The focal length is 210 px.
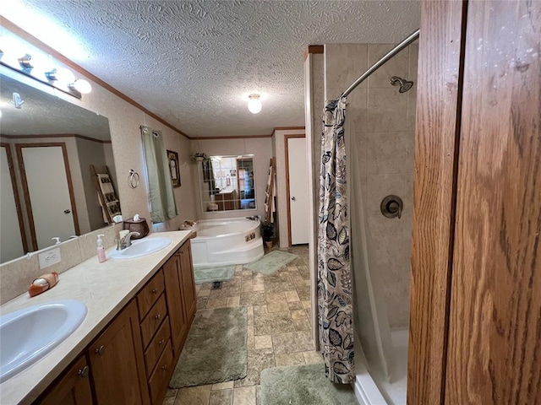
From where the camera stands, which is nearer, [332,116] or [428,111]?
[428,111]

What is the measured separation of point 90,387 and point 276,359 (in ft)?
4.12

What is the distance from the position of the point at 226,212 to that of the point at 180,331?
9.62 ft

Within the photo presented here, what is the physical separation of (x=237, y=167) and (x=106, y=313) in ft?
12.3

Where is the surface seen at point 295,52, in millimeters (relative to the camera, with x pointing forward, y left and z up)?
(1469, -174, 1046)

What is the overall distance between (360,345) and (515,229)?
64.6 inches

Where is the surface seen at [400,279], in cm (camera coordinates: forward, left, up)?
(164, -101, -60)

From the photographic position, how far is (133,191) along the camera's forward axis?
2.13 metres

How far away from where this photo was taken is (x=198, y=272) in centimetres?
317

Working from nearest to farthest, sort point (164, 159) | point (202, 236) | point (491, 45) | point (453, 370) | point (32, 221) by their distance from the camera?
point (491, 45) < point (453, 370) < point (32, 221) < point (164, 159) < point (202, 236)

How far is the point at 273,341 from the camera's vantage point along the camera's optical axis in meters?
1.84

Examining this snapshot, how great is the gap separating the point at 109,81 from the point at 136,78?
0.24 meters

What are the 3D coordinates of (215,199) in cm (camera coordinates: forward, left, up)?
(454, 119, 6)

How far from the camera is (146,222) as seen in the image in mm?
2188

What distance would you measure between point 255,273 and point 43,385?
256cm

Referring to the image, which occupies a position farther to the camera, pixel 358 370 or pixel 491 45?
pixel 358 370

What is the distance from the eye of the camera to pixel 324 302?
1391 millimetres

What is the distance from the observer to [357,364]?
1445mm

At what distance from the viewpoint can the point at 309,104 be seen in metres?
1.46

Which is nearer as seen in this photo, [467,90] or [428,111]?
[467,90]

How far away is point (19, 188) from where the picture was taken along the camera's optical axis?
3.59ft

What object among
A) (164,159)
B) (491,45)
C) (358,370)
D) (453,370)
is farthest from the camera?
(164,159)

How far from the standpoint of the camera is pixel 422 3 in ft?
1.41
